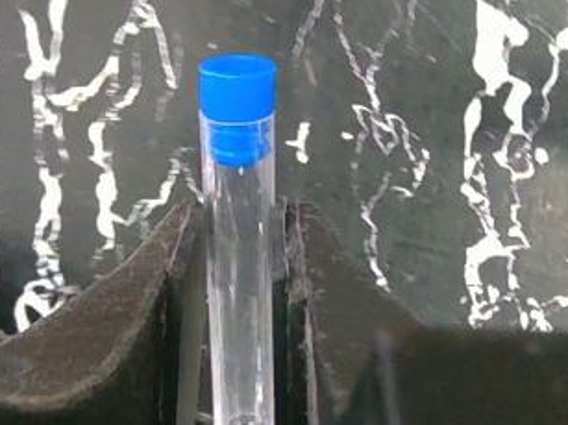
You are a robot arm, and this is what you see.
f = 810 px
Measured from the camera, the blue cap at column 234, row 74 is 133 millimeters away.
